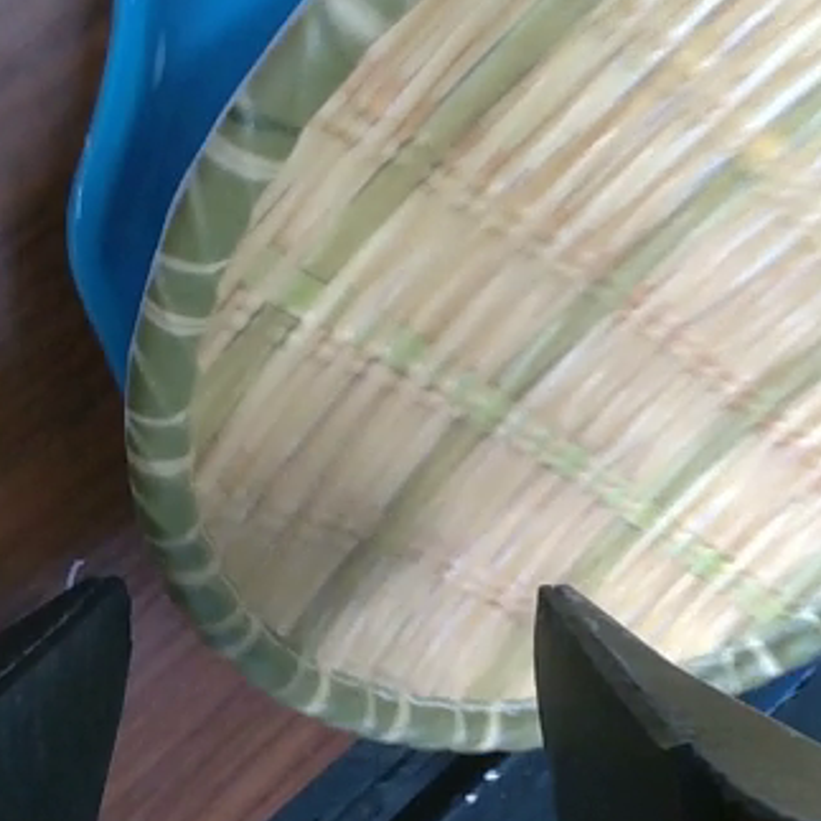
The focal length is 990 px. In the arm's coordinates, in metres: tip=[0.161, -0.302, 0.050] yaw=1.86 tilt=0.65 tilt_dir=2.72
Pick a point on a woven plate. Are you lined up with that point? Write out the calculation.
Woven plate: pixel (636, 247)
Going straight down, the gripper lands at: (305, 576)
Gap right in the image: about 0.045 m
Gap up in the image: about 0.051 m
Image right, in the arm's axes = (cos(yaw), sin(yaw)) = (cos(1.86), sin(1.86)) = (-0.285, 0.958)
Image up, in the arm's axes = (-sin(yaw), cos(yaw)) = (-0.958, -0.285)
Move = gap right * image right + gap up * image up = 0.045 * (-0.285, 0.958) + 0.051 * (-0.958, -0.285) = (-0.062, 0.029) m
Goal = tip + move = (0.161, -0.302) + (-0.062, 0.029) = (0.099, -0.273) m
Distance to move = sqrt((-0.062)^2 + 0.029^2) = 0.068 m
Lined up (within 0.02 m)? 0.068 >= 0.02, so no
